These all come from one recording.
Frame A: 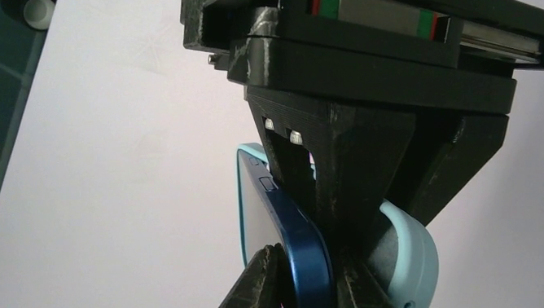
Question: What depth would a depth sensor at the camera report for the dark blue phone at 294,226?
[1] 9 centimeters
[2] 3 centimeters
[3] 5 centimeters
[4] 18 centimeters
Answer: 1

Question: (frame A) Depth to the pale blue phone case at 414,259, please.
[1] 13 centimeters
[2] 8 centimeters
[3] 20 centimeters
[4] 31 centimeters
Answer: 2

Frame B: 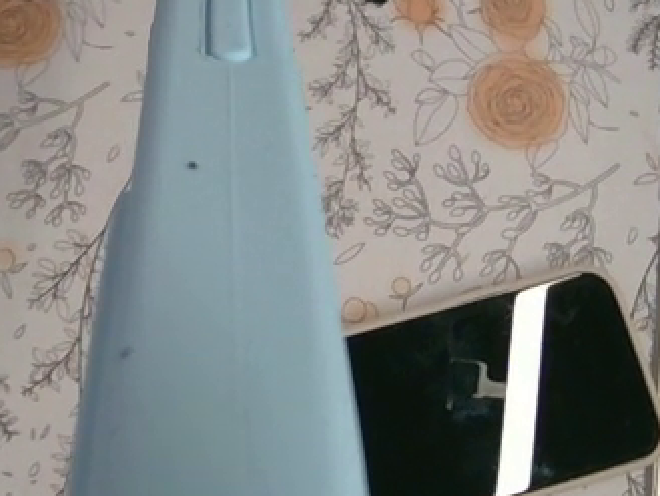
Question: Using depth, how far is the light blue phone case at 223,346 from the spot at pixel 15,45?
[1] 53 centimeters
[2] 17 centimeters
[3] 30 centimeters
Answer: 3

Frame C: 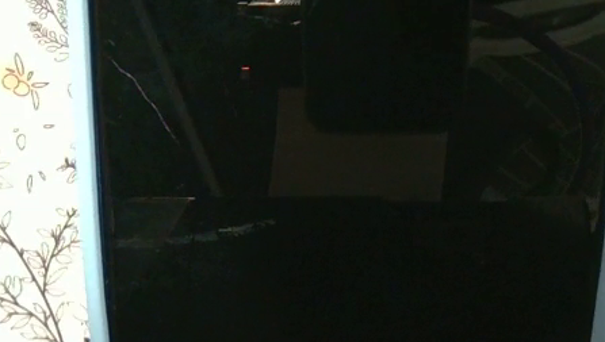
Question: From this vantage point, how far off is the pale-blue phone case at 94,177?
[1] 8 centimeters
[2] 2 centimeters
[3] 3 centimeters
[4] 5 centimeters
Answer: 1

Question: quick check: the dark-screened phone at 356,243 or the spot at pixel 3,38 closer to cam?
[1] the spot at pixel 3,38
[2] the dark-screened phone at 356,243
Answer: 2

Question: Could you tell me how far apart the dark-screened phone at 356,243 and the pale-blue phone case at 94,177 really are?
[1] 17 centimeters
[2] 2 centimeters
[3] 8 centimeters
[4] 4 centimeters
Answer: 4

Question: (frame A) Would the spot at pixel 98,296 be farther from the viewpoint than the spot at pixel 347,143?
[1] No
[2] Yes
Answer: 2

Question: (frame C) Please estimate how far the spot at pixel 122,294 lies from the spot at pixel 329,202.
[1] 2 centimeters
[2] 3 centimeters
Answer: 2

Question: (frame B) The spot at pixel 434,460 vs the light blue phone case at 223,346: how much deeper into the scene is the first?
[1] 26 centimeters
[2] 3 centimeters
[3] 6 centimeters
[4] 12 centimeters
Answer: 1

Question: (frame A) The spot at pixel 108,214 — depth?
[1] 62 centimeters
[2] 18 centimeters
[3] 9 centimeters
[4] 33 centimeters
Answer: 1

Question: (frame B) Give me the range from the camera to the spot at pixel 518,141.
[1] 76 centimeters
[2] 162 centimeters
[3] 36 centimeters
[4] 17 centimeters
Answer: 3

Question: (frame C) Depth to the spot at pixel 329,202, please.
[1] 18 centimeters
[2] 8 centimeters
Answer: 2

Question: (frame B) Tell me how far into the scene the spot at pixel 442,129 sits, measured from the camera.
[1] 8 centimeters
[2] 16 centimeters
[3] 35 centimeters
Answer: 3

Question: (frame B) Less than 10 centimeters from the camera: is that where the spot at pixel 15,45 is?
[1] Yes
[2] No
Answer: 2

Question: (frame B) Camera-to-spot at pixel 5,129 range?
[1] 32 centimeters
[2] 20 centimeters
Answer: 1

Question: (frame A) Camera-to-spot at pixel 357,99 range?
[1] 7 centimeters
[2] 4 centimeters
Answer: 1

